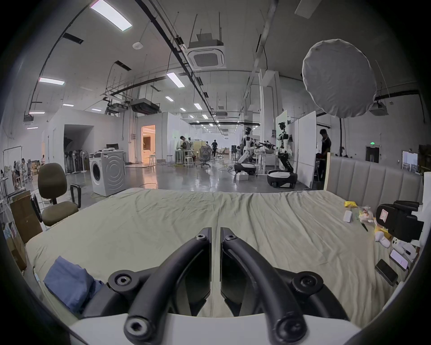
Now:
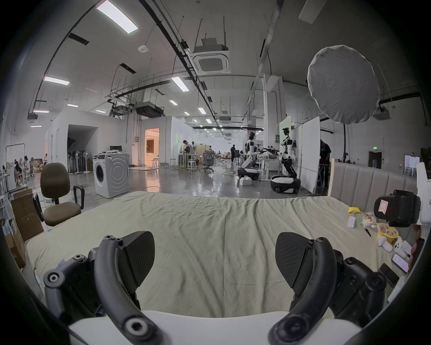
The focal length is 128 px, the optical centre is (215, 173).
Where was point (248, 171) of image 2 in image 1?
[245, 166]
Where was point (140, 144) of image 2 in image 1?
[137, 141]
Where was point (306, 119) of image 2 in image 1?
[303, 113]
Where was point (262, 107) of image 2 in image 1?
[258, 102]
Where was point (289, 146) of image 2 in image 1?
[285, 141]
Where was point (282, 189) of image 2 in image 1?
[279, 184]
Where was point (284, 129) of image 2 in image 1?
[280, 124]
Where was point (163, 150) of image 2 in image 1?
[160, 146]
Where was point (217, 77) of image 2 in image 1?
[213, 72]
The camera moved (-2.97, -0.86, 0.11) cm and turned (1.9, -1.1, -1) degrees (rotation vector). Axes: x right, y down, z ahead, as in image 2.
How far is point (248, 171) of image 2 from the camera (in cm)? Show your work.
Match in image 1: (245, 166)
Lens distortion: small
Without the rotation = (245, 166) rotated by (-1.9, 1.1, 1) degrees = (248, 171)
Shift in x = 248 - 248 = 0 px, too small to triangulate
Estimated depth ≈ 397.2 cm
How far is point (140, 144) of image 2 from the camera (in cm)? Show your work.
Match in image 1: (137, 141)
Lens distortion: too large to triangulate
Estimated depth ≈ 679.3 cm
